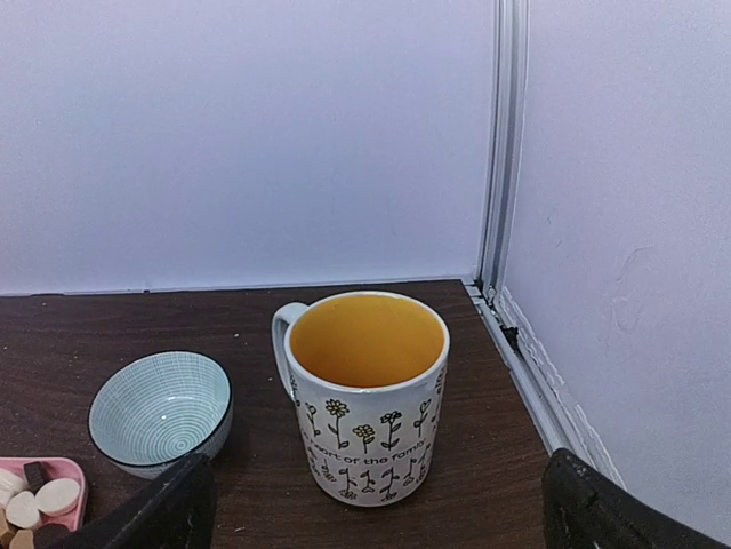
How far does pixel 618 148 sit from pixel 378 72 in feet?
0.901

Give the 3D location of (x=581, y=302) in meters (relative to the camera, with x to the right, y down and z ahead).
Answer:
(0.195, 0.028, 0.323)

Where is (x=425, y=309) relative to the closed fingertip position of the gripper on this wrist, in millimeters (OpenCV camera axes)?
(29, -33, 128)

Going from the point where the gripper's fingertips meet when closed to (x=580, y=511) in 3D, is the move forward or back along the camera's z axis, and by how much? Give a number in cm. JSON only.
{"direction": "back", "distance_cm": 2.4}

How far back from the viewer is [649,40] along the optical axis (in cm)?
19.2

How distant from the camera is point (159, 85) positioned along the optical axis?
0.386 metres

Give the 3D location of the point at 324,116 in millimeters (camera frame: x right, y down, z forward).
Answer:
(-54, -180, 424)

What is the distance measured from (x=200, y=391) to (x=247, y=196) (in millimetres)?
262

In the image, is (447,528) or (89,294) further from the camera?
(89,294)

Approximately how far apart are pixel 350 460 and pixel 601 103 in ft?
1.066

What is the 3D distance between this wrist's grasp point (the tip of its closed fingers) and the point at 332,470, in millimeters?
131

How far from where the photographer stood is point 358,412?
17.2 cm

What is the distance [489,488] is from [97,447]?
0.865ft

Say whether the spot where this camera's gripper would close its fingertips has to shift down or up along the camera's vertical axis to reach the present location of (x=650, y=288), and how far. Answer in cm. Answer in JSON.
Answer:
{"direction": "up", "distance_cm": 4.2}

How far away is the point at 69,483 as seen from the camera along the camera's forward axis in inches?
7.70

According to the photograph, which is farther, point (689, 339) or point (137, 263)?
point (137, 263)

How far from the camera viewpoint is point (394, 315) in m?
0.234

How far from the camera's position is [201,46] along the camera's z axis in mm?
373

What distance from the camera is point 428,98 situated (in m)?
0.424

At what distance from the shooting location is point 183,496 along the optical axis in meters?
0.075

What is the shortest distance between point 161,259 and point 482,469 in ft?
1.541

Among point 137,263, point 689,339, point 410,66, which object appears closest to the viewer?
point 689,339

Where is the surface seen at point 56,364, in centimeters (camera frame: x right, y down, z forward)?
(-35.7, 10.4, 33.0)

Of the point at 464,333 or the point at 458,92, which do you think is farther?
the point at 458,92

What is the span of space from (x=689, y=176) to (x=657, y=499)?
0.737 feet

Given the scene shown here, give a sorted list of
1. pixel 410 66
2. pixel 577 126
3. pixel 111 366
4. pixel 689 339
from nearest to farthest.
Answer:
pixel 689 339 → pixel 577 126 → pixel 111 366 → pixel 410 66

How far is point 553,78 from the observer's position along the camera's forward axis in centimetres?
33.2
